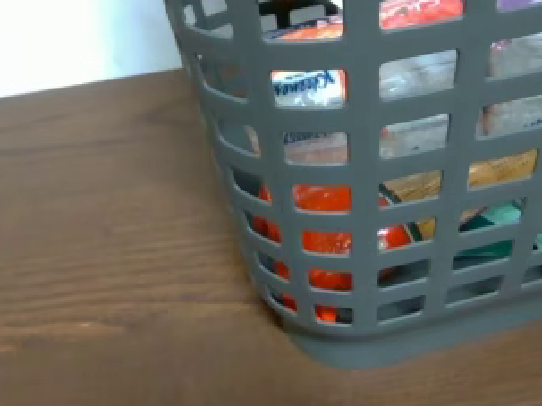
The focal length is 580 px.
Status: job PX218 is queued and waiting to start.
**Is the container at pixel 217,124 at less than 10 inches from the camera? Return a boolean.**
True

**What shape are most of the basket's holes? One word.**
Rectangular

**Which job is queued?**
The queued job is PX218.

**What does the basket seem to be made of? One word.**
Plastic

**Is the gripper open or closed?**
I can't tell, because the gripper isn't visible in the photo.

